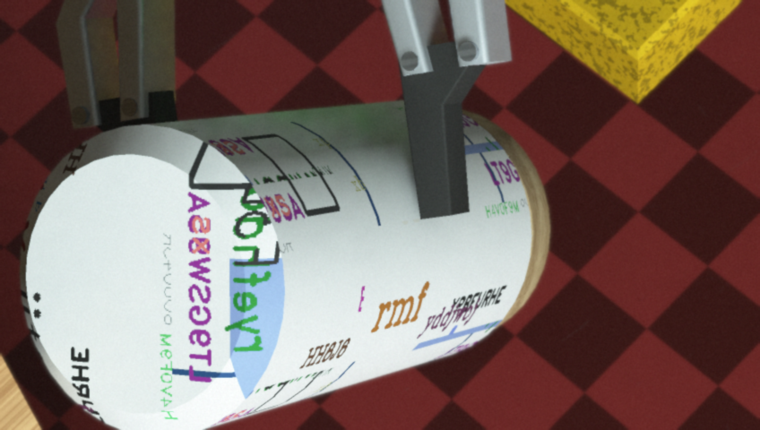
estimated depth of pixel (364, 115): 0.610 m
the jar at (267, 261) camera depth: 0.529 m
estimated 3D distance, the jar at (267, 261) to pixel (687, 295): 1.073 m
